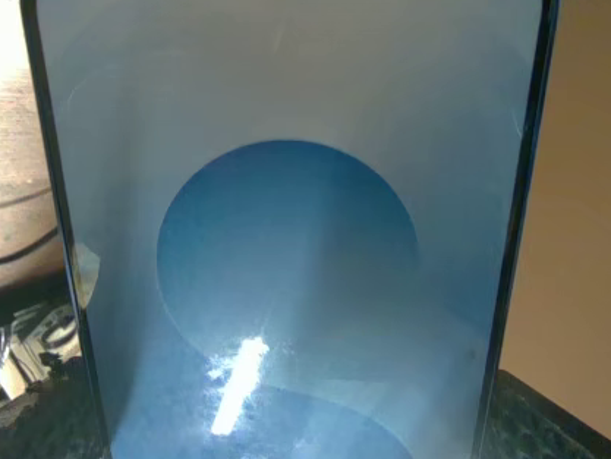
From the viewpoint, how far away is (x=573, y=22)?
76.4cm

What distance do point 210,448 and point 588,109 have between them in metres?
0.852

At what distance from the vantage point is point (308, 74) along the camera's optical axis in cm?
7.2

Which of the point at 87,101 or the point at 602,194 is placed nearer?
the point at 87,101

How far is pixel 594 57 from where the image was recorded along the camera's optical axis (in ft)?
2.480

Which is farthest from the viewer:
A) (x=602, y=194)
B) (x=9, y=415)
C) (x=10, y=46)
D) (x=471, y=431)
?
(x=602, y=194)

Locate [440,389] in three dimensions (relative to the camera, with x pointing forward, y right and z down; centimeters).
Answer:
(9.2, 2.6, 3.1)

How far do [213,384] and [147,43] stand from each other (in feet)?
0.201

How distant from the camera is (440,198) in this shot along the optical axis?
0.258 ft

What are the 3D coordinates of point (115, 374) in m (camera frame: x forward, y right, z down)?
(0.090, -0.036, 0.028)

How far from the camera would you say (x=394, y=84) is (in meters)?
0.072

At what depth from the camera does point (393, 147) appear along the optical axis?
0.076m

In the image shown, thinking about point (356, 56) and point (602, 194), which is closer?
point (356, 56)

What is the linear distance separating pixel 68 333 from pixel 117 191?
1.115ft

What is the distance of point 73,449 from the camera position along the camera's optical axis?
82 millimetres

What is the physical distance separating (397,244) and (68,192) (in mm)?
56

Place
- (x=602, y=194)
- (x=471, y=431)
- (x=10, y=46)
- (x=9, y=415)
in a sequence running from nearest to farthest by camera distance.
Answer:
1. (x=9, y=415)
2. (x=471, y=431)
3. (x=10, y=46)
4. (x=602, y=194)

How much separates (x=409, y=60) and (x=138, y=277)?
0.057m

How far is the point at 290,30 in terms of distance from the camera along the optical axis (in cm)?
7.0

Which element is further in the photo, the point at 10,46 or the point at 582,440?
the point at 10,46

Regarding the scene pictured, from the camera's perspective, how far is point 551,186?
2.599 ft

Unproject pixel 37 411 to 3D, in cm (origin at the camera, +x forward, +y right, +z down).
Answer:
(7.1, -4.1, 2.8)
